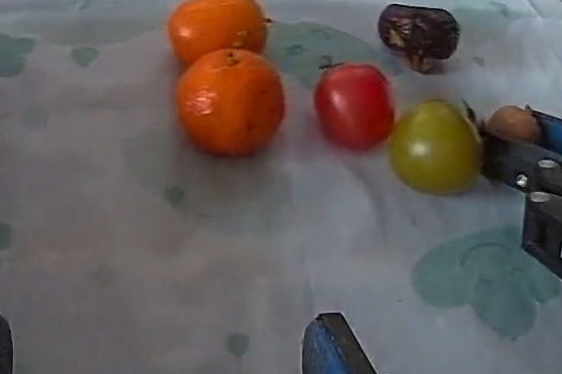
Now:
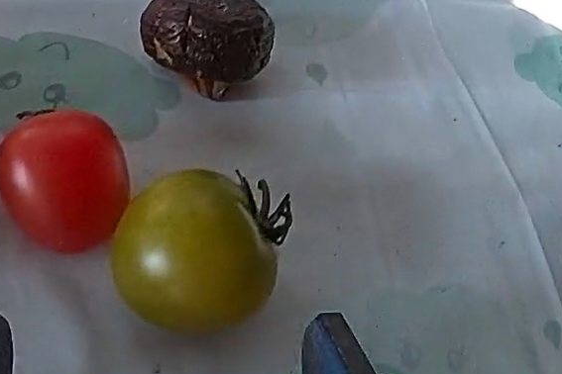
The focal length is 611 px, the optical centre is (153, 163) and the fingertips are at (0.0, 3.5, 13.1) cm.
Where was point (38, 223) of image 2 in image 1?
[346, 128]
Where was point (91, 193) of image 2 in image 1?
[379, 112]
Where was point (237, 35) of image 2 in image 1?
[446, 29]
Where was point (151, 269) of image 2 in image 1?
[416, 153]
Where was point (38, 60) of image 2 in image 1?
[311, 39]
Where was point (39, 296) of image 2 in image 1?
[341, 174]
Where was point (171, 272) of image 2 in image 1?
[432, 152]
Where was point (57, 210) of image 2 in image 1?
[359, 121]
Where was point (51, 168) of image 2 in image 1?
[355, 95]
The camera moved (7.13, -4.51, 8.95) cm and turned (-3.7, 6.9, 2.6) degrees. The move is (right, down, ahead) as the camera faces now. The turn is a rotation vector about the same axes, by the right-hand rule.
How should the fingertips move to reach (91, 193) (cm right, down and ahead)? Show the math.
Match in image 1: (379, 112)
Lens distortion: too large to triangulate
Depth ≈ 13.6 cm
Right of the camera = (x - centre x) × depth / focal length = (91 - 153) × 13.6 / 611 = -1.4 cm
Down from the camera = (y - centre y) × depth / focal length = (193 - 163) × 13.6 / 611 = 0.7 cm
From the fingertips = (right, down, depth) - fingertips = (-1.4, 0.7, 13.6) - (0.0, 3.5, 13.1) = (-1.4, -2.8, 0.5) cm
Between the fingers? no
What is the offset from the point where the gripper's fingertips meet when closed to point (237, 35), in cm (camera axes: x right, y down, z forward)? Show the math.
Match in image 1: (446, 29)
Lens distortion: too large to triangulate
Depth ≈ 16.1 cm
Right of the camera = (x - centre x) × depth / focal length = (237 - 153) × 16.1 / 611 = 2.2 cm
Down from the camera = (y - centre y) × depth / focal length = (35 - 163) × 16.1 / 611 = -3.4 cm
From the fingertips = (right, down, depth) - fingertips = (2.2, -3.4, 16.1) - (0.0, 3.5, 13.1) = (2.2, -6.9, 3.0) cm
Between the fingers? no
